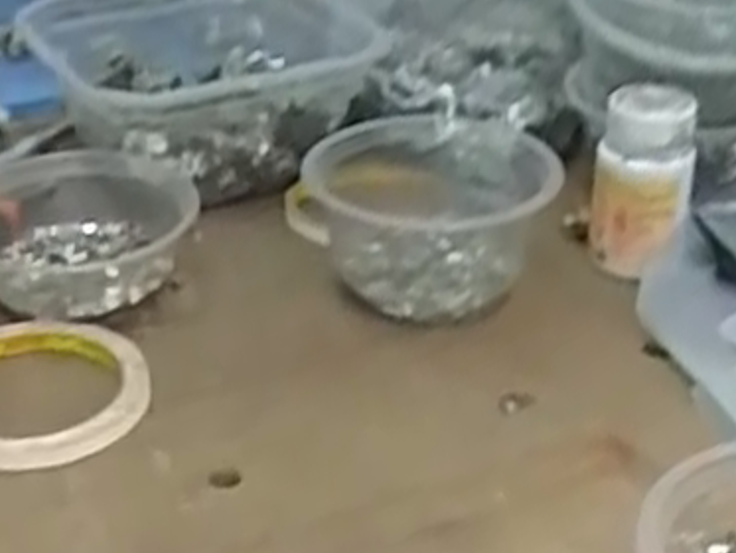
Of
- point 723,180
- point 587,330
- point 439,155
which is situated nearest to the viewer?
point 587,330

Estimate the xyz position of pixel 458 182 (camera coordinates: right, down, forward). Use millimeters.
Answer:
(50, -51, 755)

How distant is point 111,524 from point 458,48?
38.6 centimetres

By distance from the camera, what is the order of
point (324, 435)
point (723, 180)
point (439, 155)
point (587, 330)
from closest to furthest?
1. point (324, 435)
2. point (587, 330)
3. point (723, 180)
4. point (439, 155)

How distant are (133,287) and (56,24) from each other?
21.4 cm

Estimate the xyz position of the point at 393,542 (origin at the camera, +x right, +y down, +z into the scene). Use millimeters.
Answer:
(9, 97, 493)

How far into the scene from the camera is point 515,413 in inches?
22.44

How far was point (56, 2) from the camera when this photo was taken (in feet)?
2.410

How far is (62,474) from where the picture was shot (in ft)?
1.720

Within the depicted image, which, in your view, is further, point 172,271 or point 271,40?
point 271,40

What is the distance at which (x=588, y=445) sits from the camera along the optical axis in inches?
21.64

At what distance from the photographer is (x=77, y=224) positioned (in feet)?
2.208

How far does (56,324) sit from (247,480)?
0.135 metres

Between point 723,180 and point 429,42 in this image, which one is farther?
point 429,42

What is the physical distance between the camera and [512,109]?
0.746m

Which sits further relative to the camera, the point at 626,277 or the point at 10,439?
the point at 626,277

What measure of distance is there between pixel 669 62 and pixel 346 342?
0.212m

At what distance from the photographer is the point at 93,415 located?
21.32 inches

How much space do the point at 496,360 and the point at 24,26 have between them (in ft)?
1.146

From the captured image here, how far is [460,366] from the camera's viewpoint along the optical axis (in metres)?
0.593

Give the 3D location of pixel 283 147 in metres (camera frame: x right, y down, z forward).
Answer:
(-0.044, -0.067, 0.711)

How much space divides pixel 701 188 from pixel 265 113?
0.223 meters

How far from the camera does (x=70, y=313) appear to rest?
1.965 ft
